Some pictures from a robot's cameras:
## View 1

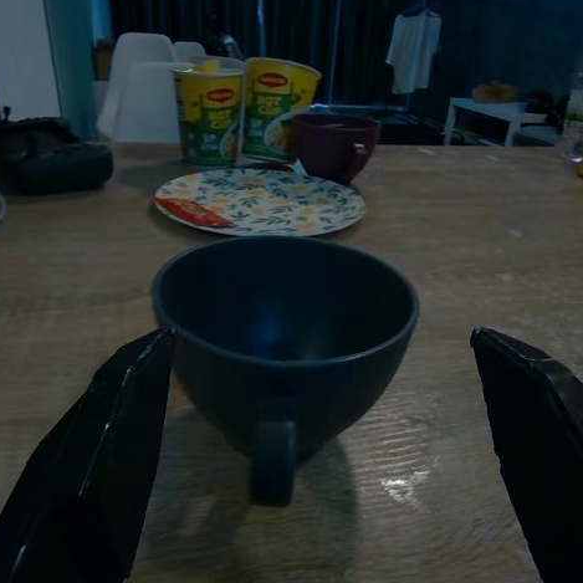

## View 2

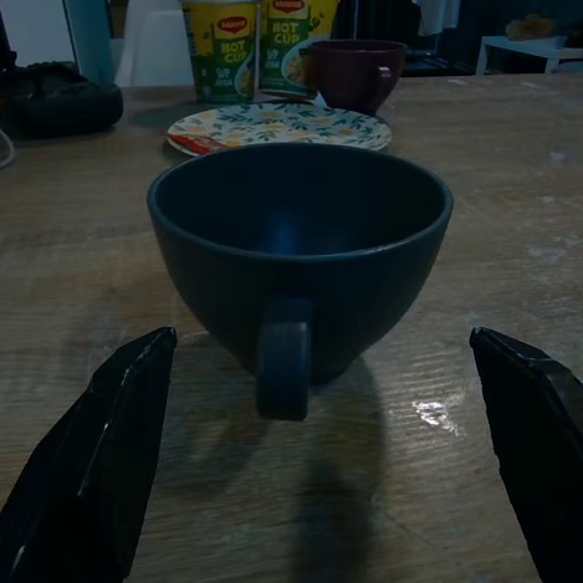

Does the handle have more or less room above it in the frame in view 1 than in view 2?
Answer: More
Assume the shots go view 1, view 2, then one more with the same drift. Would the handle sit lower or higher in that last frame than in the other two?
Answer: Higher
